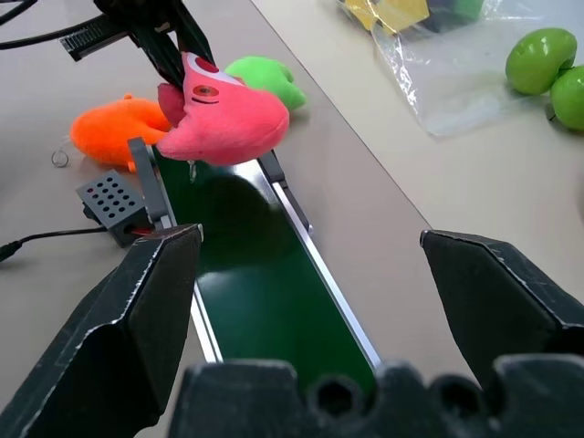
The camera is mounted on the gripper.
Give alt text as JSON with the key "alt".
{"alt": "A pink plush toy held over a small green conveyor belt, with orange and green plush toys nearby"}
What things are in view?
plush toys, green conveyor belt, grey box with holes, clear plastic bag, shiny green objects, gripper jaws
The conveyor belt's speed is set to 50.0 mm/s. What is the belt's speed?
50.0 mm/s
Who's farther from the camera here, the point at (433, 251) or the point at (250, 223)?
the point at (250, 223)
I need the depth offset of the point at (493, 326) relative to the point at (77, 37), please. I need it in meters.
about -0.167 m
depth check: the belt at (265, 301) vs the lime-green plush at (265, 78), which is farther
the lime-green plush
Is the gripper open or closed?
The gripper at the photo's edge is open.
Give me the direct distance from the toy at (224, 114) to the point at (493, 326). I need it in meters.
about 0.187 m
